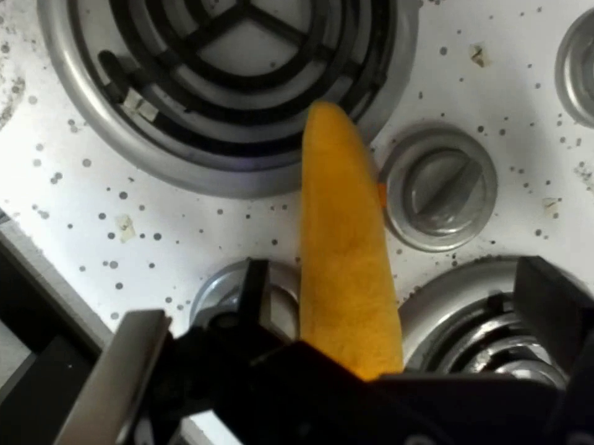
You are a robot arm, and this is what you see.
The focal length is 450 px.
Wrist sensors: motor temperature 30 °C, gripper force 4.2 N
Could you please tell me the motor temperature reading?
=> 30 °C
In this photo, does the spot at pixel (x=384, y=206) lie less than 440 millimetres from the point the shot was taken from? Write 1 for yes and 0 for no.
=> 1
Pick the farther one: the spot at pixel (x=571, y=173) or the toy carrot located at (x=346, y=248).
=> The spot at pixel (x=571, y=173).
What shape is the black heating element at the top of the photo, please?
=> A round coil
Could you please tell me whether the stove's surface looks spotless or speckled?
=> Speckled with dark spots
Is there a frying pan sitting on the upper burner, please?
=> No, there is no frying pan on the upper burner.
